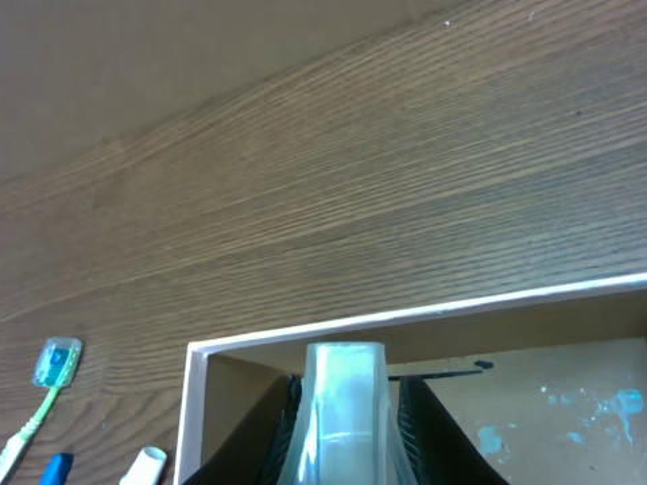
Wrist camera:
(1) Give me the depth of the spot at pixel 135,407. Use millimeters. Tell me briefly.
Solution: Roughly 314 millimetres.
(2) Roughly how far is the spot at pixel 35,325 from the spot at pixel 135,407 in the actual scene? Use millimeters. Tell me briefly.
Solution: Around 151 millimetres, point to point.
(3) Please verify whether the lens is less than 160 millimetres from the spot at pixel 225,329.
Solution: No.
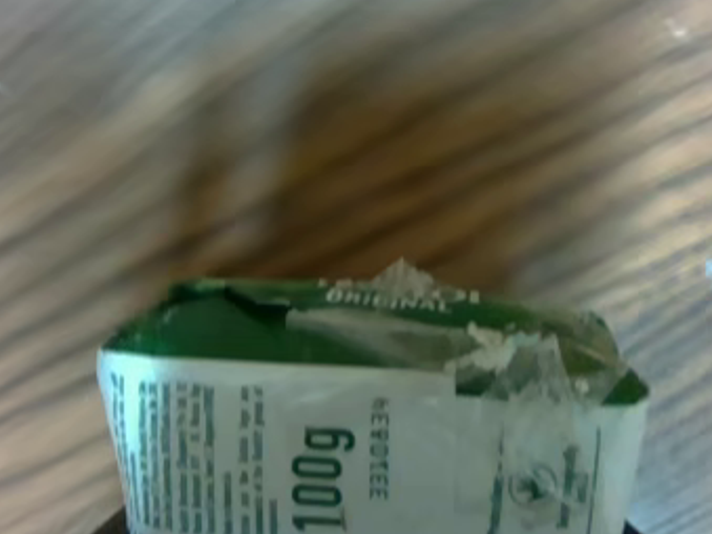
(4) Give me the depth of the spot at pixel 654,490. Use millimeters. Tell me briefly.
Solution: Roughly 122 millimetres.
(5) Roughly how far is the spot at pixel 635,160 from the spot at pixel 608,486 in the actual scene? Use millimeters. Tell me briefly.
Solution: Around 57 millimetres, point to point.
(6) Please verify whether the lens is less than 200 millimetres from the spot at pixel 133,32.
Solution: Yes.
